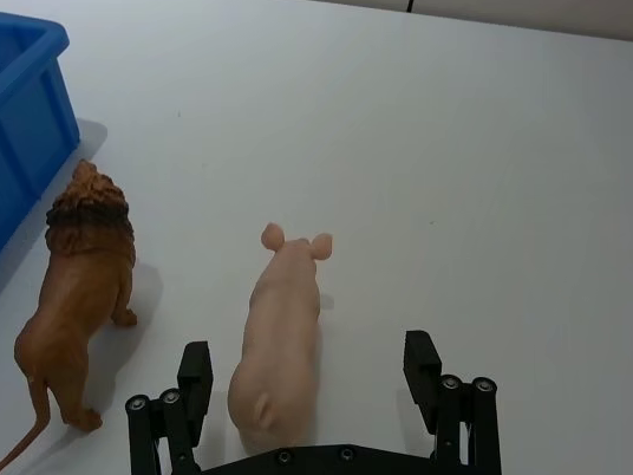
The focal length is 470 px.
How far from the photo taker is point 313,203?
0.934 ft

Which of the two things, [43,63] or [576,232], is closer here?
[43,63]

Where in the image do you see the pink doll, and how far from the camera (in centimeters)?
[279,338], 17.2 centimeters

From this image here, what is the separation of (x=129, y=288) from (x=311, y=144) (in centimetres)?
17.2

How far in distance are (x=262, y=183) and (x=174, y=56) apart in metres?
0.17

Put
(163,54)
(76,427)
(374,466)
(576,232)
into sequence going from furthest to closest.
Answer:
(163,54), (576,232), (76,427), (374,466)

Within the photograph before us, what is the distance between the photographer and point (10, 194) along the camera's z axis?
0.23 metres

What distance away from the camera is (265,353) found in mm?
164

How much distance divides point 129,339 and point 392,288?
0.13m

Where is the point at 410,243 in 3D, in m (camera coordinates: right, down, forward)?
(0.054, 0.004, 0.271)

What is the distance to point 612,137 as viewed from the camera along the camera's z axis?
14.32 inches

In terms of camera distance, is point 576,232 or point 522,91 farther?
point 522,91

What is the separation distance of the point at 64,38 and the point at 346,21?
0.910ft

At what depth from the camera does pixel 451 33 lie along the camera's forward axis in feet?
1.48

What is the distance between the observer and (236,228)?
26.5 cm

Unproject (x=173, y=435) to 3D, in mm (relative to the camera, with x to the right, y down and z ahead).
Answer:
(-42, 59, 136)

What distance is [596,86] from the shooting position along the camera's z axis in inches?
16.24

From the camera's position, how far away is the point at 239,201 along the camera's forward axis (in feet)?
0.92
